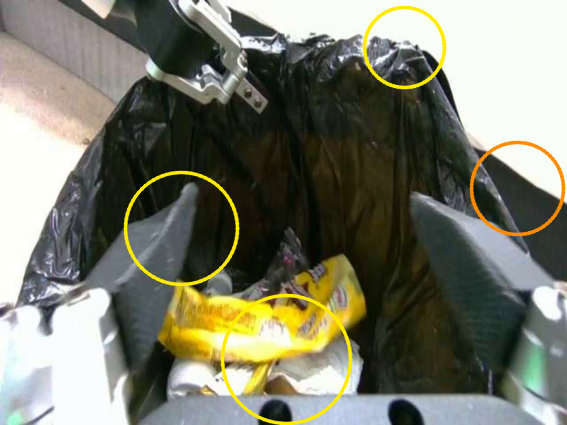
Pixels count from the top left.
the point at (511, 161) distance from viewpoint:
41.0 centimeters
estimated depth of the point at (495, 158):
42.0 centimeters
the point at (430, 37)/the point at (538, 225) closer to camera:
The point at (430, 37)
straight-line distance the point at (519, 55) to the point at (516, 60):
0.5 centimeters
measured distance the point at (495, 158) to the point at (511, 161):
1.9 centimeters
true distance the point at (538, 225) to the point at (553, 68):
18.9 centimeters
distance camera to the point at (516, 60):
36.7 centimeters
